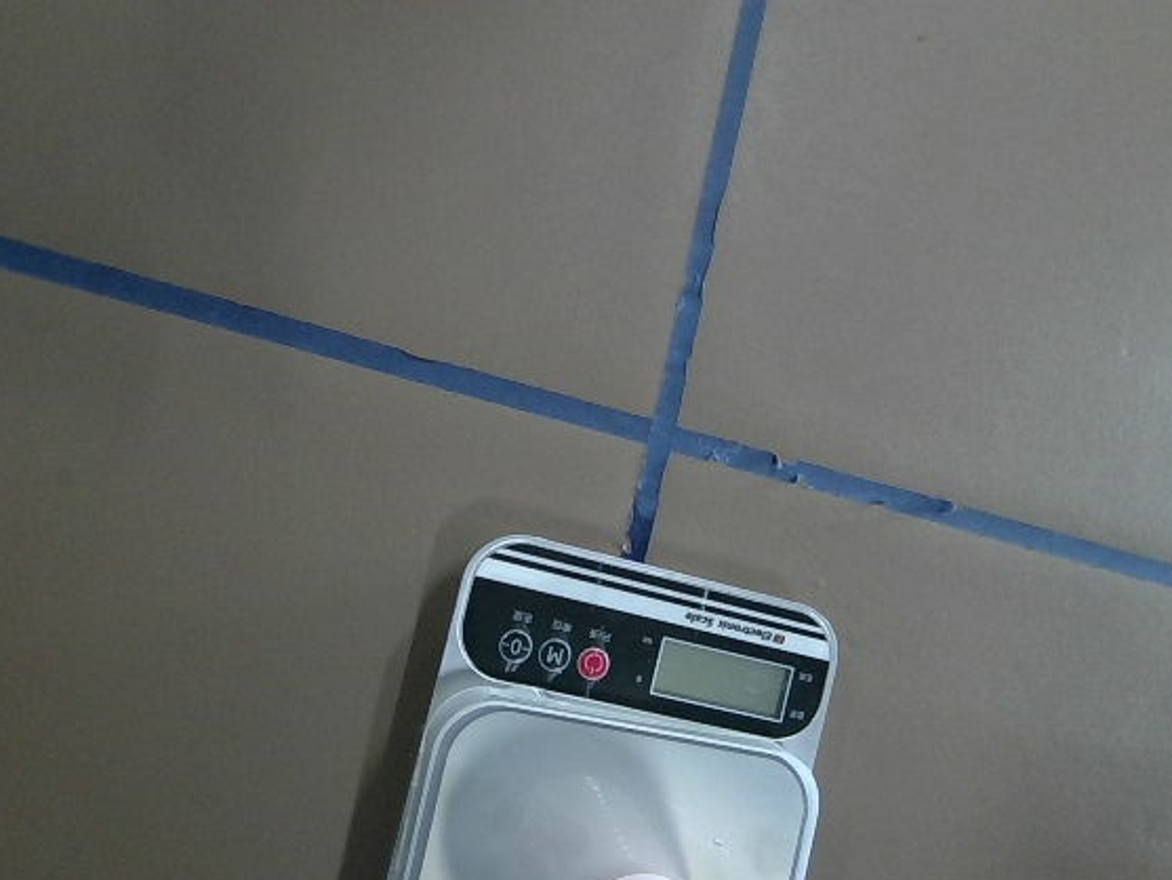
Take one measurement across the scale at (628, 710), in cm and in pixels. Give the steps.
True span ≈ 14.8 cm
Edge pixels: (416, 764), (807, 865)
Apparent span = √((807 − 416)² + (865 − 764)²) = 404 px
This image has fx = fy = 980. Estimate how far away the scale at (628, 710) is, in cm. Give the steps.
Distance = focal length × true span / apparent span = 980 × 14.8 / 404 = 35.9 cm
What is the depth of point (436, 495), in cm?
35.4
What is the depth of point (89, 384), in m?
0.324
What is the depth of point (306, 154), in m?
0.340
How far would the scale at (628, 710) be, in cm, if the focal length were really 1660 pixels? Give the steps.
Distance = focal length × true span / apparent span = 1660 × 14.8 / 404 = 60.8 cm
